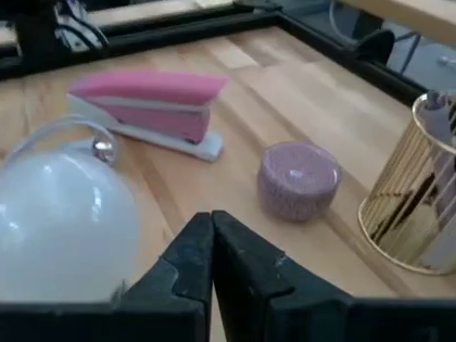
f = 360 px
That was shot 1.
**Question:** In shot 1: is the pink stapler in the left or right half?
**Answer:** Left.

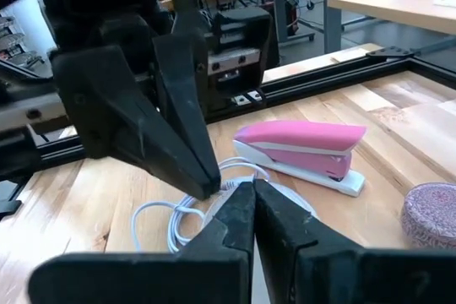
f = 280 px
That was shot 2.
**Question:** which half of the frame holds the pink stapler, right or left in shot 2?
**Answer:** Right.

